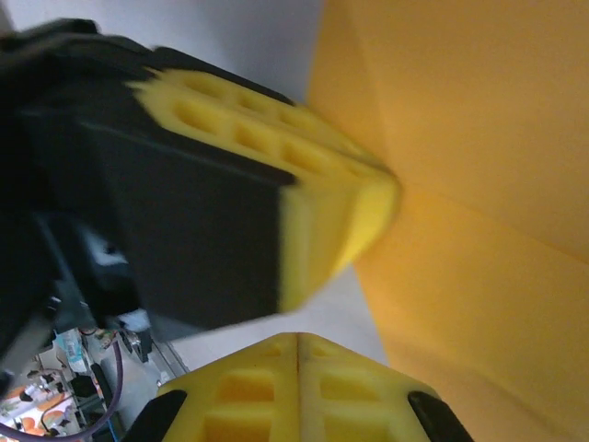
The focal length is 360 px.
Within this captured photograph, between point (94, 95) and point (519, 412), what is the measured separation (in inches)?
4.63

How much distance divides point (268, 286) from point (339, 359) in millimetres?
21

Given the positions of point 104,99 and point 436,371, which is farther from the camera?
point 436,371

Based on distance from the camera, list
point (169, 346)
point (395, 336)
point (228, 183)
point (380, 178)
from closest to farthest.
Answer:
1. point (228, 183)
2. point (380, 178)
3. point (395, 336)
4. point (169, 346)

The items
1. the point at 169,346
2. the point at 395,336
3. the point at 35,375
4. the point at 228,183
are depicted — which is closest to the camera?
the point at 228,183

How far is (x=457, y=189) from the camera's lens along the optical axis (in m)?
0.083

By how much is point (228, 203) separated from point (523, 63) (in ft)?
0.200

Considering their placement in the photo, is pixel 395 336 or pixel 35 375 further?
pixel 35 375

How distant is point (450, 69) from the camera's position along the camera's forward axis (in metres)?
0.077

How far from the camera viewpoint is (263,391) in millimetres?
73

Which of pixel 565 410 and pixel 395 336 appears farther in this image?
pixel 395 336

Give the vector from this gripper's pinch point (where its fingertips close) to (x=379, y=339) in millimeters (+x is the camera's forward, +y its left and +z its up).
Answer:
(22, -27, -4)

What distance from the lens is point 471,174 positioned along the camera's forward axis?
80 millimetres

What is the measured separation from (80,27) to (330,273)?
0.334 ft

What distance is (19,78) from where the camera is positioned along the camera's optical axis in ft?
0.224

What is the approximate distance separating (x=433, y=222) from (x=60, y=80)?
9.3cm

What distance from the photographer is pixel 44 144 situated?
0.212ft

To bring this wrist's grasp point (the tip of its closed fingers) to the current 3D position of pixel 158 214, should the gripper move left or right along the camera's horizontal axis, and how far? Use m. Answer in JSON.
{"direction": "left", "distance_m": 0.026}

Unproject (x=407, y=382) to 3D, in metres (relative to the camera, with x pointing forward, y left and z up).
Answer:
(0.066, -0.021, -0.030)

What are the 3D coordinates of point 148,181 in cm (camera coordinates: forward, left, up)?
(6.4, 2.6, 0.7)

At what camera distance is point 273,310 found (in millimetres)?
83

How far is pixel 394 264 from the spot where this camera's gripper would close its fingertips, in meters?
0.036

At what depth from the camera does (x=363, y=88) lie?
0.095m

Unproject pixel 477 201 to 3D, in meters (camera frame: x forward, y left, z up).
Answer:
(0.081, -0.041, 0.004)

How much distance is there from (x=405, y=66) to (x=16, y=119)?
0.267 feet

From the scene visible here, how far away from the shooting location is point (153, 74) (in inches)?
3.22

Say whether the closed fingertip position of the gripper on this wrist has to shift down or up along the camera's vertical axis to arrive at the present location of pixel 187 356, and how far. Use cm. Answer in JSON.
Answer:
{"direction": "down", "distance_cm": 7.2}
